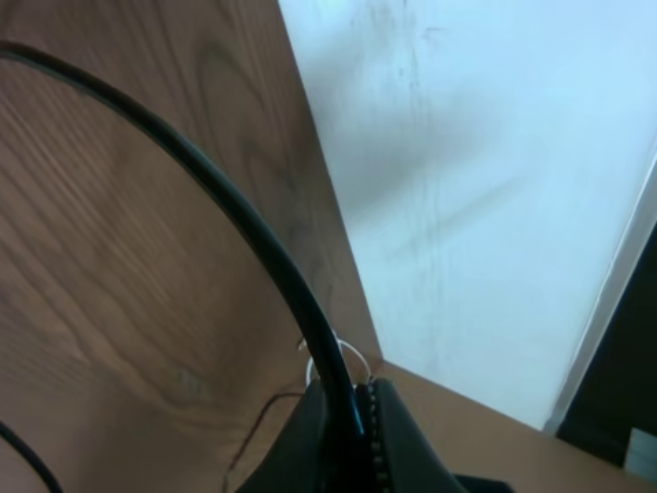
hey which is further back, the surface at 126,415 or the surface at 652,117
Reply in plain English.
The surface at 126,415, I'd say.
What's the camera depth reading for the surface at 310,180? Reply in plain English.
Depth: 0.576 m.
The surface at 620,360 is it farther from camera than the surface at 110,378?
Yes.
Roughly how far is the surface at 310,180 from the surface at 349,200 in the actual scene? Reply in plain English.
0.078 m
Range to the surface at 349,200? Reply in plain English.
Roughly 0.628 m from the viewpoint.
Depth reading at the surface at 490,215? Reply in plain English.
0.501 m.
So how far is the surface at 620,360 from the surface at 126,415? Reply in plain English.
0.791 m or so.
